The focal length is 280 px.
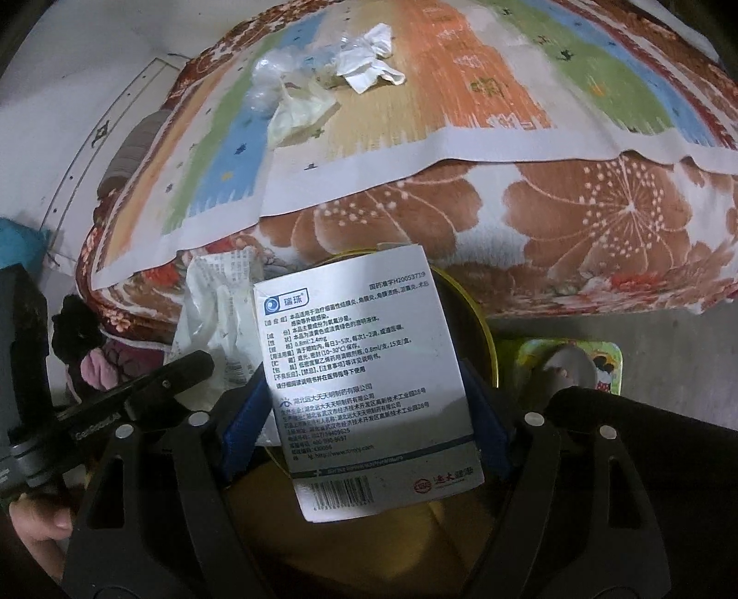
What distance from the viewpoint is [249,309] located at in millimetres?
155

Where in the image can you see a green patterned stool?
(611, 354)

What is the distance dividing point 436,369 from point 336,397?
3.6cm

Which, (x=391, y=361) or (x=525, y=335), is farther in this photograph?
(x=525, y=335)

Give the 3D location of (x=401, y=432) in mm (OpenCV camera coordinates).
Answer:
(12, 48, 88)

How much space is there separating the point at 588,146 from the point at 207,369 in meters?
0.33

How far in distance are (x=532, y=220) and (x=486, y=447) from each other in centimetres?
18.6

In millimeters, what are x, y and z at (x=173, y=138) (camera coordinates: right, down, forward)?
(-509, -406, 539)

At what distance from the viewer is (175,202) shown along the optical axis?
36.7 centimetres

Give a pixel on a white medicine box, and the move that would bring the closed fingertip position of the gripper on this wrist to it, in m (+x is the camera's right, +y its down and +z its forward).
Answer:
(364, 382), offset (-0.002, -0.005, -0.036)

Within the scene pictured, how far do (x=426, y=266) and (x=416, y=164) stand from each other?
0.14 meters

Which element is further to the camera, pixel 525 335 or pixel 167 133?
pixel 167 133

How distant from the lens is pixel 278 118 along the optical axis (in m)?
0.27

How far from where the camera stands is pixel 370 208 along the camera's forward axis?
22.9 centimetres

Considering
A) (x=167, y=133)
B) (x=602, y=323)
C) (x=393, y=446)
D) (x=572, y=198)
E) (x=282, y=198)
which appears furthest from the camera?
(x=167, y=133)

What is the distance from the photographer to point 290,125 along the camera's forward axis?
267 mm

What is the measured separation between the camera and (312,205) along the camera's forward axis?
245 millimetres

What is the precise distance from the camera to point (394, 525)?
234 millimetres

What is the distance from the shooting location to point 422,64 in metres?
0.26
